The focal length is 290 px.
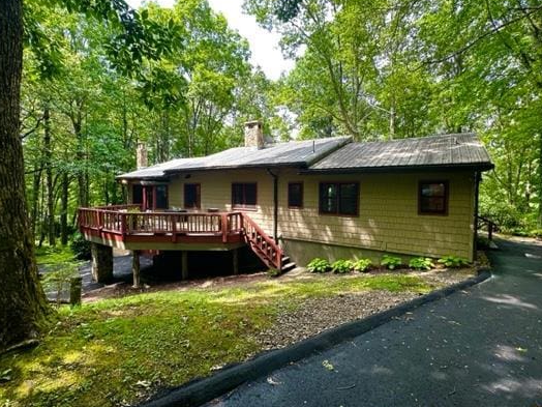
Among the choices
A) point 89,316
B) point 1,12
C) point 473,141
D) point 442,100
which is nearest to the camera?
point 1,12

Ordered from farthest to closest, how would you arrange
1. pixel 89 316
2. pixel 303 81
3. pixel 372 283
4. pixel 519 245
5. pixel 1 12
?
pixel 303 81 → pixel 519 245 → pixel 372 283 → pixel 89 316 → pixel 1 12

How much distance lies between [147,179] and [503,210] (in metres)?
19.1

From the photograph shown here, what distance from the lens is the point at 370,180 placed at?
921 centimetres

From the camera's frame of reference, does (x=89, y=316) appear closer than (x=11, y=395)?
No

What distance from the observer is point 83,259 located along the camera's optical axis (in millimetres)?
14771

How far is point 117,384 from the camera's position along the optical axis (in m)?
2.36

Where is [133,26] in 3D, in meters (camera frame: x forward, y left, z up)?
(4.46, 2.15, 2.79)

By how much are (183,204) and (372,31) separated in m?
11.0

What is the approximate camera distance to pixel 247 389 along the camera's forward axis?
8.39 feet

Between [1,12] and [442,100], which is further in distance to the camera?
[442,100]

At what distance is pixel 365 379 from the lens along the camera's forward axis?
9.04 feet

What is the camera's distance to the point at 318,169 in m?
9.46

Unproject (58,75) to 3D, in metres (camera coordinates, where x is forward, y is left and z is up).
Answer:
(5.34, 3.99, 2.41)

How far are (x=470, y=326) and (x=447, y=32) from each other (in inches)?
503

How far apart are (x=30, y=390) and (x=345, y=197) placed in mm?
8970

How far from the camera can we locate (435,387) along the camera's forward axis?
264 centimetres

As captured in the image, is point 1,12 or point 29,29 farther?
point 29,29

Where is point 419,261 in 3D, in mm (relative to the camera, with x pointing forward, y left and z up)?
(7878, -4107, -1595)

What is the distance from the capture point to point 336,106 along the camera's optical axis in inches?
905

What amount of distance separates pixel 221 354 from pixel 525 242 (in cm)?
1427

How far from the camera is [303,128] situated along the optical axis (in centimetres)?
2658

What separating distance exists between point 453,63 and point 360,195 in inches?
439
